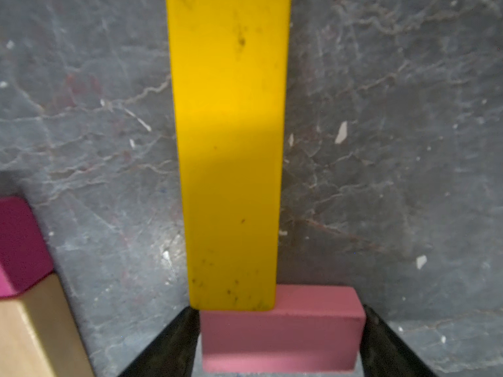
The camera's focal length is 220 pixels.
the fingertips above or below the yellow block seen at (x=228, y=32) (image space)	below
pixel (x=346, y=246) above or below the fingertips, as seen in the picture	above
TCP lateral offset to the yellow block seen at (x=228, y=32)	left: 0.6 inches
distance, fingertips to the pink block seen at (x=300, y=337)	0.6 inches
